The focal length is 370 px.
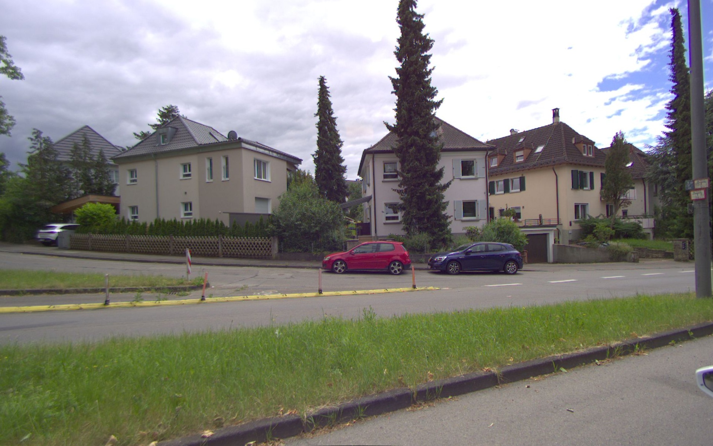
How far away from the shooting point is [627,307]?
240 inches

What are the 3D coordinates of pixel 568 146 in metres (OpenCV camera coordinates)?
(19.28, -6.95, 33.68)

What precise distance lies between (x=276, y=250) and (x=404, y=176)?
858 centimetres

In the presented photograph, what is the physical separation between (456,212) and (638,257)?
35.9ft

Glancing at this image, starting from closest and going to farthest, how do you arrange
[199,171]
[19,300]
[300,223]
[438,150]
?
[19,300] < [300,223] < [438,150] < [199,171]

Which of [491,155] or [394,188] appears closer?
[394,188]

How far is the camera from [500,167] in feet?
122

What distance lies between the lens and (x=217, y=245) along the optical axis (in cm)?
2149

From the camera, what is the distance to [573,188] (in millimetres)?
32598

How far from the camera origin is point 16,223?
1073 inches

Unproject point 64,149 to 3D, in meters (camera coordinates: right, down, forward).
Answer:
(-27.42, -6.75, 33.99)

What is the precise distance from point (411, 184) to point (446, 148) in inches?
207

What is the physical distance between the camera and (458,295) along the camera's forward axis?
946cm

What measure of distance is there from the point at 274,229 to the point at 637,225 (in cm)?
3110

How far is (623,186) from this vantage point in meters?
34.6

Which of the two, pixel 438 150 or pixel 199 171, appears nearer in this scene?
pixel 438 150

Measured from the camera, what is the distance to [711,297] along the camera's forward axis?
6802 mm

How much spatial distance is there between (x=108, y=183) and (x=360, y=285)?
31.3 m

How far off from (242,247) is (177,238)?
4368 millimetres

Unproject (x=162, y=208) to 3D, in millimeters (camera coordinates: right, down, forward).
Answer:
(-15186, -1252, 28174)

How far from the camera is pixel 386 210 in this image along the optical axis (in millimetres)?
28049

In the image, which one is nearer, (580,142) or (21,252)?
(21,252)

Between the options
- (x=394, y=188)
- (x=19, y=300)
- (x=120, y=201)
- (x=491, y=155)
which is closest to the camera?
(x=19, y=300)
